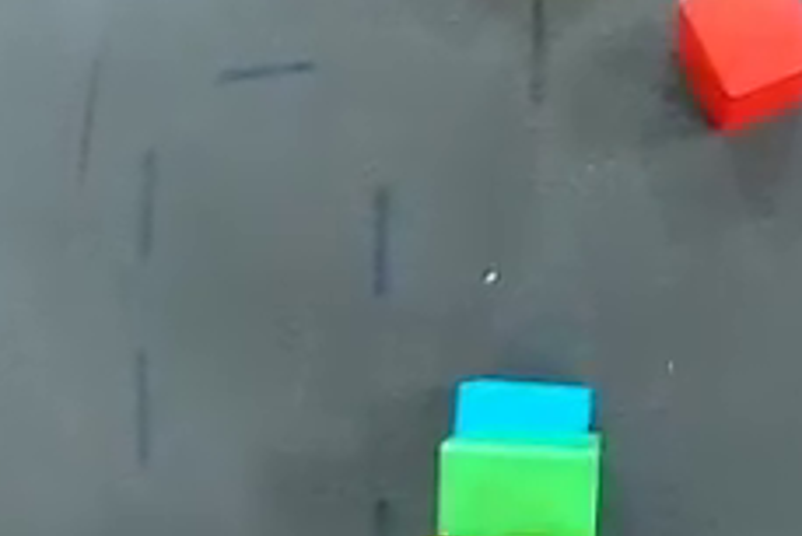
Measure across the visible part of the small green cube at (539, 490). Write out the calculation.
True span ≈ 3.0 cm
Edge pixels: (439, 490), (597, 490)
Span in the image = 597 - 439 = 158 px
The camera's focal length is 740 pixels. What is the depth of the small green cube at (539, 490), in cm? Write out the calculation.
Depth = focal length · true span / span in the image = 740 · 3.0 / 158 = 14.1 cm
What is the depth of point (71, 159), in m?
0.23
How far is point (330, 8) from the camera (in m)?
0.22
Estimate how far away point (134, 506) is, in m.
0.22
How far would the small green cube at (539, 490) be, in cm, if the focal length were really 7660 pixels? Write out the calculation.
Depth = focal length · true span / span in the image = 7660 · 3.0 / 158 = 145.4 cm
